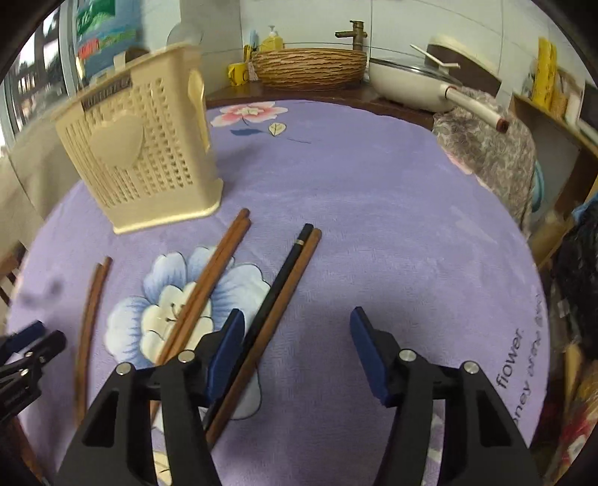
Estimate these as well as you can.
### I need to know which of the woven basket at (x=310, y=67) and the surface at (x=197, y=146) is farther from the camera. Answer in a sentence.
The woven basket at (x=310, y=67) is further.

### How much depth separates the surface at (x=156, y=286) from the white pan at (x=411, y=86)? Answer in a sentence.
That's about 0.245 metres.

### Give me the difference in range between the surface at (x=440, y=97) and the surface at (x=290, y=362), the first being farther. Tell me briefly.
About 0.266 metres.

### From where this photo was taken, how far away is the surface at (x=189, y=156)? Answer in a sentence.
It's about 0.152 metres away.

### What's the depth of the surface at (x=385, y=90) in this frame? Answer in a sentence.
The camera is 0.463 metres from the surface at (x=385, y=90).

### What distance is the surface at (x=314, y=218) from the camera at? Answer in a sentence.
The surface at (x=314, y=218) sits about 0.188 metres away.

